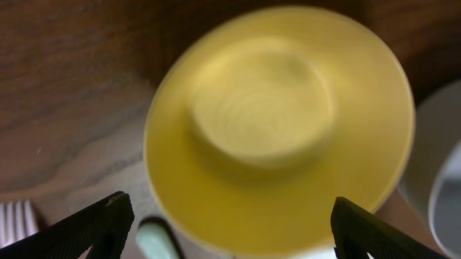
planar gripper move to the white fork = left 0.14 meters; down 0.05 meters
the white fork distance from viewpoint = 0.15 meters
